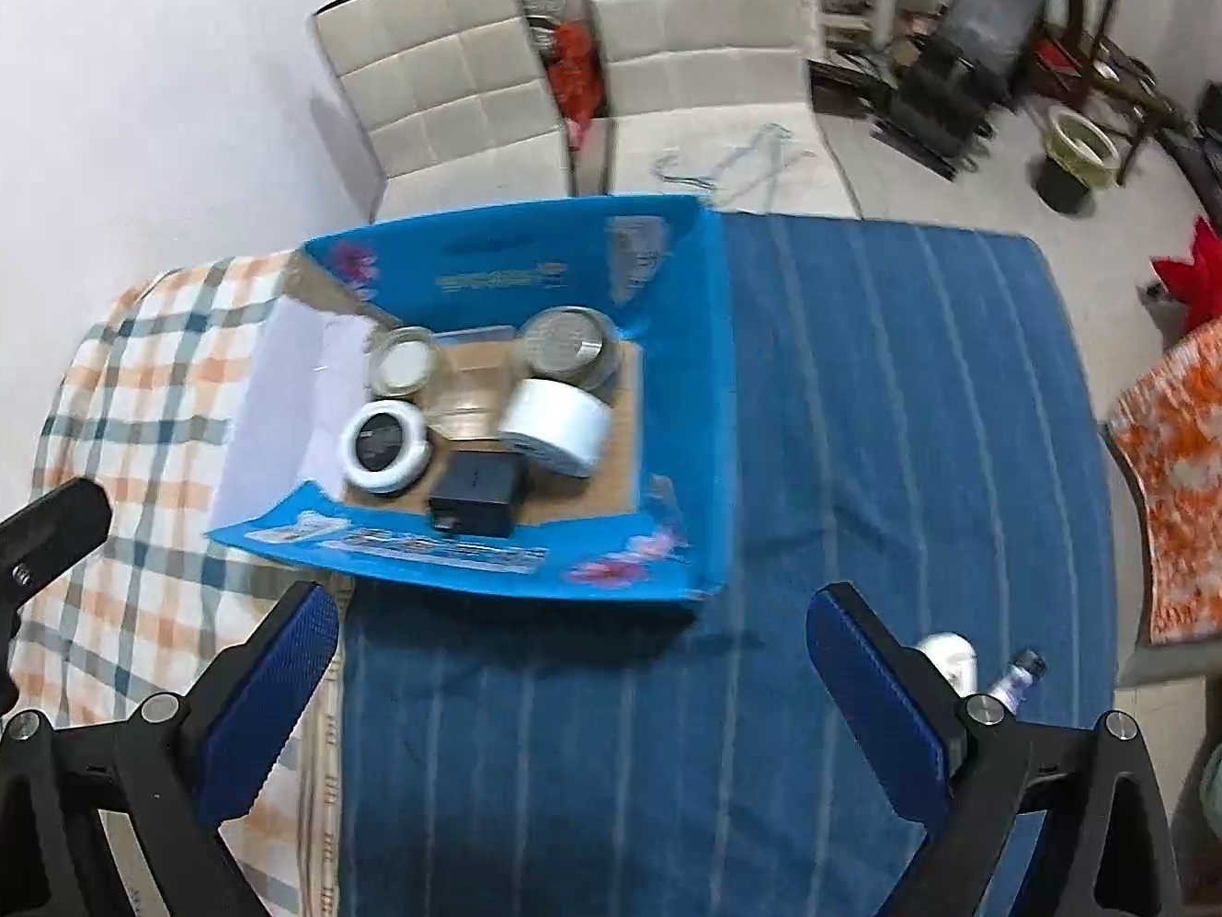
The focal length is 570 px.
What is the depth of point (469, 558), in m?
0.338
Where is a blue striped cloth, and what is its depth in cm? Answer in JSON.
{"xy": [612, 797], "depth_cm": 30.5}
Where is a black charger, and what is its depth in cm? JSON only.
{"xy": [480, 490], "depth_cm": 36.3}
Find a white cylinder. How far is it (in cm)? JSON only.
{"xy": [556, 424], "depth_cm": 35.2}
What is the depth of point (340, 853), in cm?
31.7
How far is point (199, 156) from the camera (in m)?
0.755
